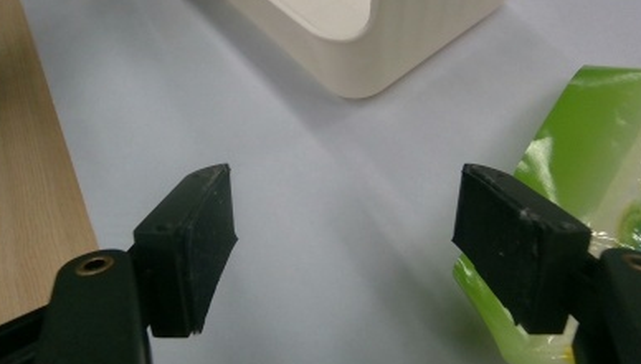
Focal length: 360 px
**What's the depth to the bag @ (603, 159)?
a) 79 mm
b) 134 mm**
b)

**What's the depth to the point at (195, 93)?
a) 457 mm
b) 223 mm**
b)

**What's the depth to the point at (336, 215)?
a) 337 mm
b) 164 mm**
b)

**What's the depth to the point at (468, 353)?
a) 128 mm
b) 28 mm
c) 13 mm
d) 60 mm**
a)

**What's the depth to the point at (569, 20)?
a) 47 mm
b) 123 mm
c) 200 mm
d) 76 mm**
c)

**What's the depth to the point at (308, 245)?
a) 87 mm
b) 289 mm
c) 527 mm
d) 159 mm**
d)

